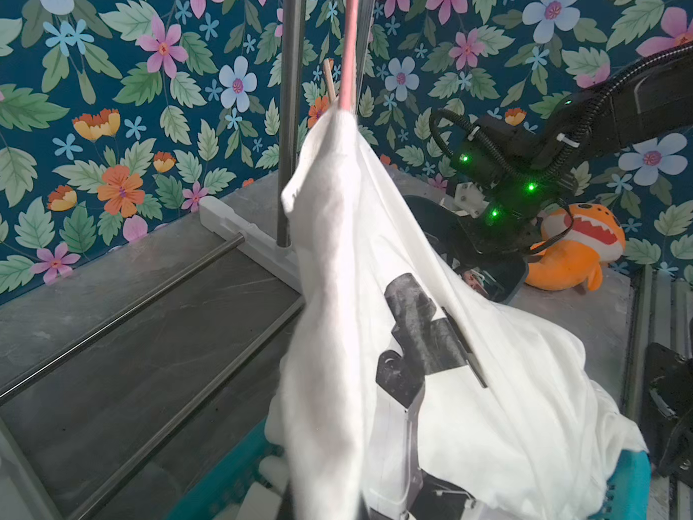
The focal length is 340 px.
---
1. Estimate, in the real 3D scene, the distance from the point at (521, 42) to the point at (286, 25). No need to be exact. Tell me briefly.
The distance is about 52 cm.
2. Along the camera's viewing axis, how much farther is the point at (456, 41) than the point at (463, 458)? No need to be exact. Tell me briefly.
46 cm more distance.
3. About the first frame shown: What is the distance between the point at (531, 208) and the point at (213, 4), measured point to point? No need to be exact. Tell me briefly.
Somewhere around 54 cm.
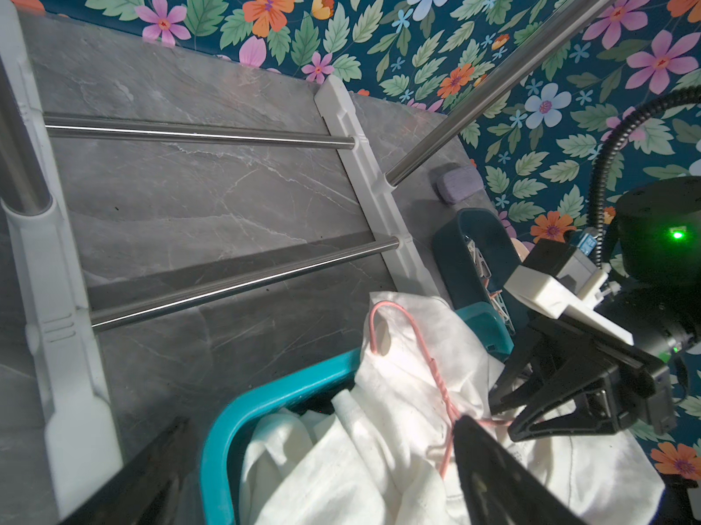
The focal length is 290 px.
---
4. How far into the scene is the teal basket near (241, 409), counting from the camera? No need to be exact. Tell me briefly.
Depth: 16 cm.
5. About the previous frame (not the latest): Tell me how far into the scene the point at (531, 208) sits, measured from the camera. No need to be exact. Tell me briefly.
That's 41 cm.
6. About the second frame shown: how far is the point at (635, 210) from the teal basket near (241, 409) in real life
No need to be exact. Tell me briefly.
That's roughly 31 cm.
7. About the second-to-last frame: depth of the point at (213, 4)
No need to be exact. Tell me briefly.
Approximately 51 cm.
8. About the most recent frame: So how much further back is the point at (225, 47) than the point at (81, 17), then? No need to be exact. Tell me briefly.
The point at (225, 47) sits 10 cm further back.
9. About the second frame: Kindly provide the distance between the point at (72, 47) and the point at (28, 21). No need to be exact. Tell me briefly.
About 4 cm, straight-line.
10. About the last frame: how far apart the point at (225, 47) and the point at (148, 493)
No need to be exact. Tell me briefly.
It's about 51 cm.
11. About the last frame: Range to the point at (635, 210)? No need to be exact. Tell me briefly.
23 cm.
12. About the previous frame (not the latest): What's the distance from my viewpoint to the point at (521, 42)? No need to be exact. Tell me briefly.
64 cm or so.
